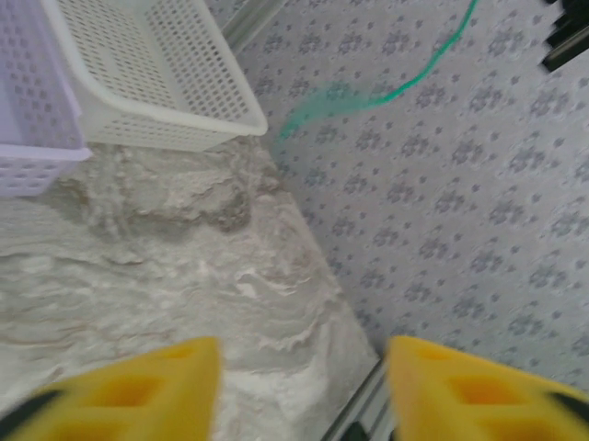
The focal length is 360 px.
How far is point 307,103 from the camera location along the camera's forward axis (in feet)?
2.389

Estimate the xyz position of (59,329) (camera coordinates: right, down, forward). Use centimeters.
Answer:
(-19.0, 8.6, 28.3)

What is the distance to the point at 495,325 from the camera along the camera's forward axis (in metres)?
0.598

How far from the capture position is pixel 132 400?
0.236ft

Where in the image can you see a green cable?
(396, 92)

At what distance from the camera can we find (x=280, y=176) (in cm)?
68.8

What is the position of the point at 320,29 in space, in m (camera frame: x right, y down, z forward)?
(0.042, -0.373, 0.698)

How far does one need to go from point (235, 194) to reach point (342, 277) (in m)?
0.298

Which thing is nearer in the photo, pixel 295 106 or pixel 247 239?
pixel 247 239

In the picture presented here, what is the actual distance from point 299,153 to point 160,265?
436 millimetres

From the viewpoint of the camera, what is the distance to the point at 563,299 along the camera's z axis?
54.8cm

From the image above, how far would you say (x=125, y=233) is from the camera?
0.372 metres

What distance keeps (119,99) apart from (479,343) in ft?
2.088

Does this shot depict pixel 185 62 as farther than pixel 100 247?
Yes

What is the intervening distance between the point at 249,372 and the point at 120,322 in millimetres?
155

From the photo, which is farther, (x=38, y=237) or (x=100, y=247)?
(x=100, y=247)

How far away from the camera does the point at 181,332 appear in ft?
1.194

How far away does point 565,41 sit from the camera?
0.237 metres
